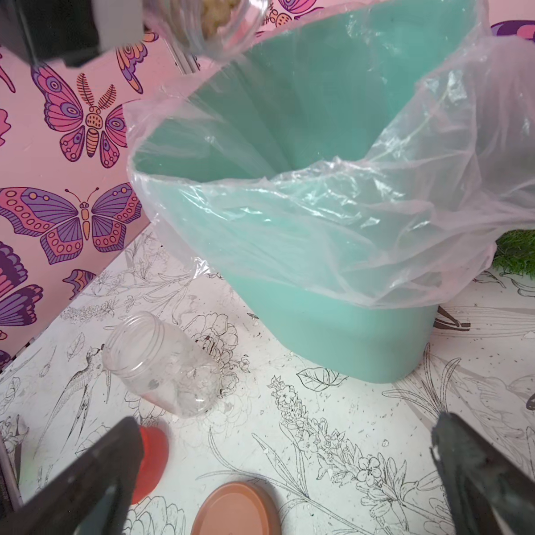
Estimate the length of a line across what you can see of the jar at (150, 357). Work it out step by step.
Actual size ≈ 13.5 cm
Opposite edges: (110, 336), (217, 393)
Size in pixels = √((217 − 110)² + (393 − 336)²) = 121 px
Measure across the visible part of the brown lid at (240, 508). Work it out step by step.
Actual size ≈ 7.4 cm
Opposite edges: (200, 508), (276, 508)
Size in pixels = 276 − 200 = 76 px
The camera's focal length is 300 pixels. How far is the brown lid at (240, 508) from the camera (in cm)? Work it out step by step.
Depth = focal length × actual size ÷ size in pixels = 300 × 7.4 ÷ 76 = 29.2 cm
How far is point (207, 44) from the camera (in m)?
0.17
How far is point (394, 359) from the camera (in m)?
0.27
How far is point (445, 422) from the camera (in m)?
0.09
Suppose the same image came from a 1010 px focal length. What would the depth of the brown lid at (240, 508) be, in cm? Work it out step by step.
Depth = focal length × actual size ÷ size in pixels = 1010 × 7.4 ÷ 76 = 98.3 cm
